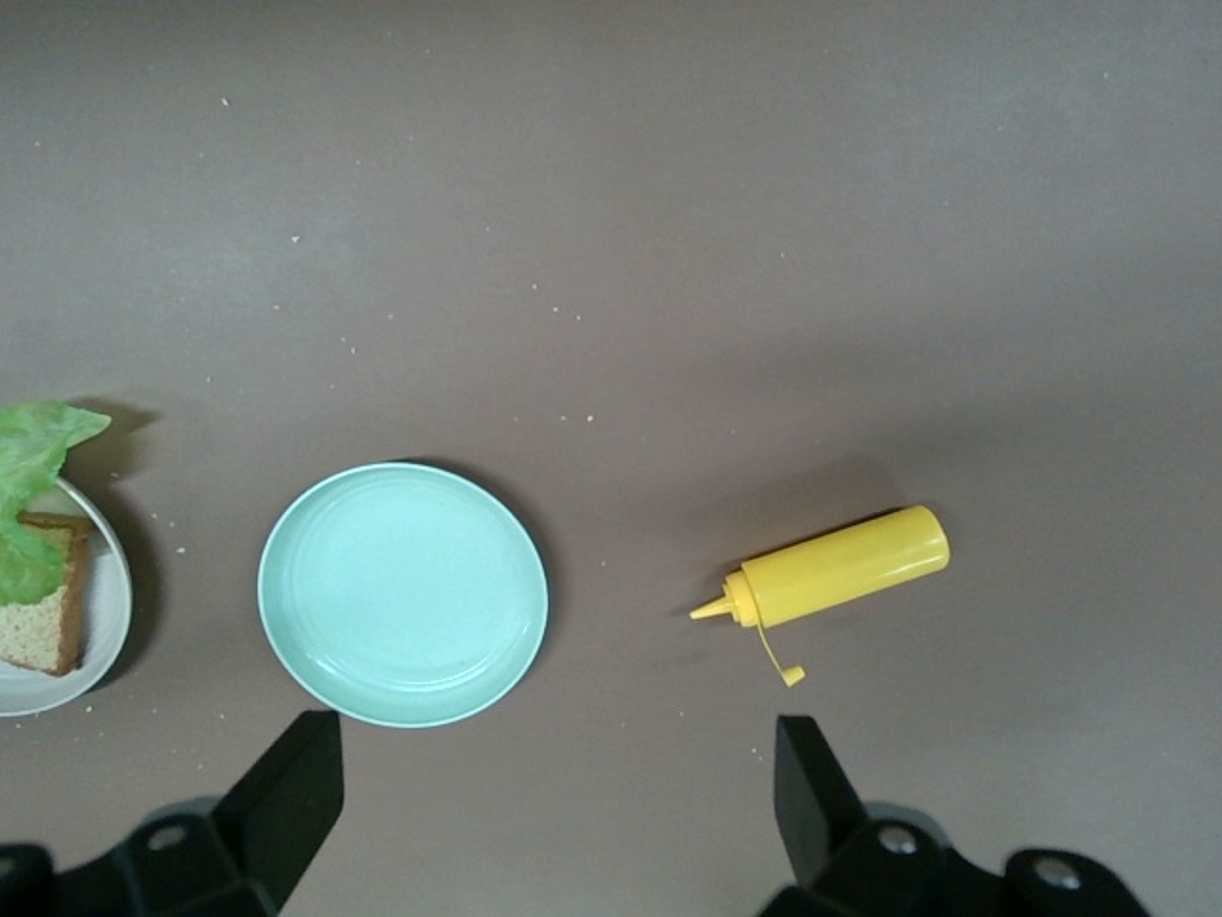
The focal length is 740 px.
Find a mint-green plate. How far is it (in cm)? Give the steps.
Pixel: (401, 581)
Opposite edges: (258, 595), (547, 595)
Apparent size = 547 - 258 = 289 px
Actual size ≈ 20.0 cm
Depth = focal length × actual size / apparent size = 740 × 20.0 / 289 = 51.2 cm
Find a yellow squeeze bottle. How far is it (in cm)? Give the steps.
Pixel: (787, 583)
Opposite edges: (758, 632), (917, 506)
Apparent size = √((917 - 758)² + (632 - 506)²) = 203 px
Actual size ≈ 14.1 cm
Depth = focal length × actual size / apparent size = 740 × 14.1 / 203 = 51.4 cm
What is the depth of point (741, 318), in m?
0.50
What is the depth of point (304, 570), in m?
0.52
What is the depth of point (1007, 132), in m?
0.48
